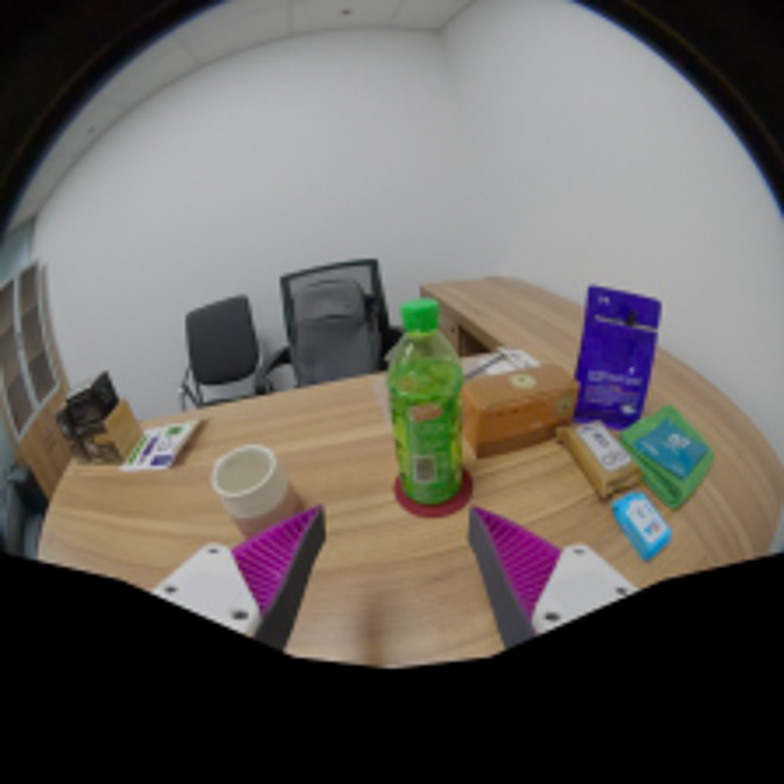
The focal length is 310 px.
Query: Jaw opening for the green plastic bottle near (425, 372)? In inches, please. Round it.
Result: 2 in
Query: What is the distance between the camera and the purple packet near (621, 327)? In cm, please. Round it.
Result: 31 cm
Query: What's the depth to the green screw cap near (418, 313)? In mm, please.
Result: 222 mm
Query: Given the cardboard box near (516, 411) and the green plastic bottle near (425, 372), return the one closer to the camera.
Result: the green plastic bottle
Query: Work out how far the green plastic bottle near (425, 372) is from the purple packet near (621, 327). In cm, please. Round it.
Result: 29 cm
